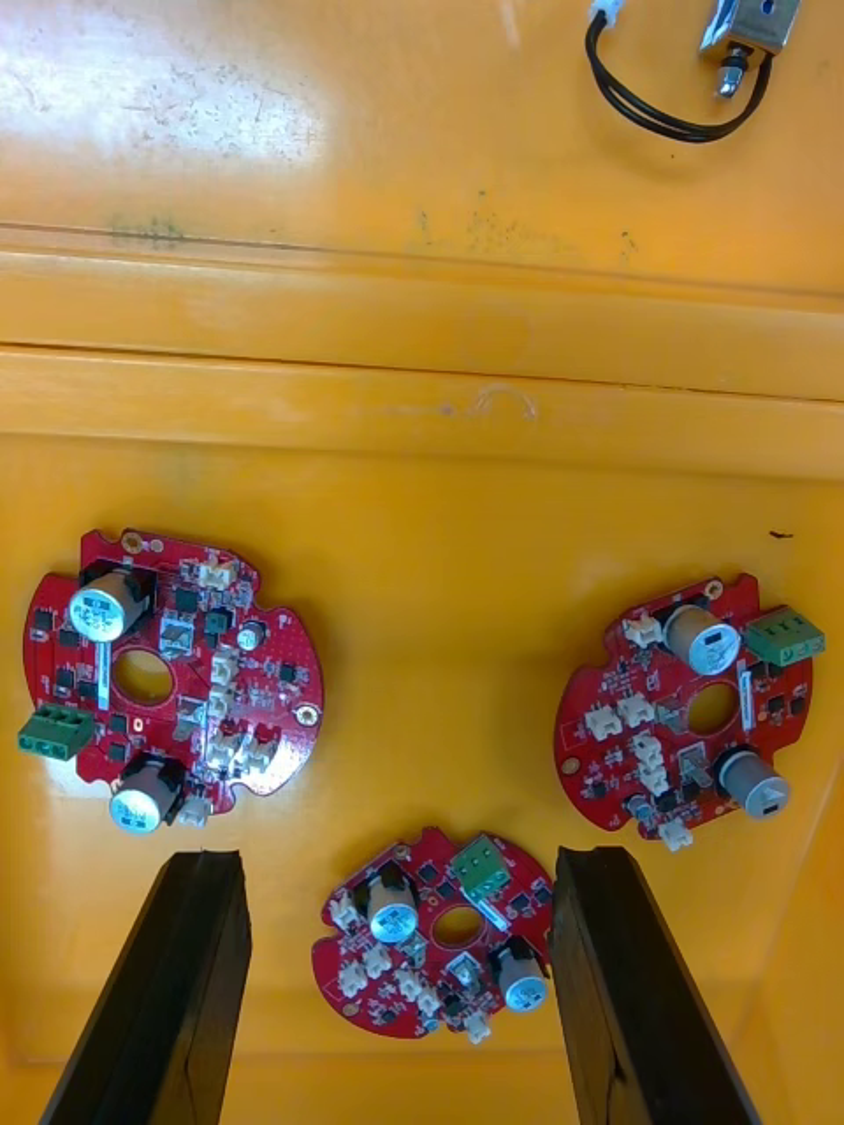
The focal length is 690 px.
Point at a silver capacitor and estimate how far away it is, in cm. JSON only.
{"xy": [698, 638], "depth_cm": 18.9}
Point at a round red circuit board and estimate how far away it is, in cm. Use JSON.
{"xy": [526, 904], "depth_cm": 25.1}
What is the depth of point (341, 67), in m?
0.16
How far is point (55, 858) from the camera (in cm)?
23.8
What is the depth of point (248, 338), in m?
0.12
